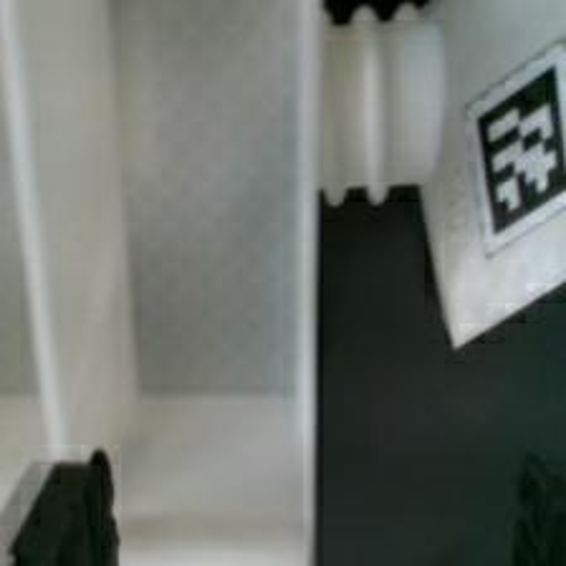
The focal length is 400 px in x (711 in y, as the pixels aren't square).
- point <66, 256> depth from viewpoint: 4.0 inches
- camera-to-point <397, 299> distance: 5.2 inches
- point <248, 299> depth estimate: 5.3 inches
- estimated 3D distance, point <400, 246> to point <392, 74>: 2.0 inches
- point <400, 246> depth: 5.0 inches
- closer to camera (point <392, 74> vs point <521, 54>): point <392, 74>
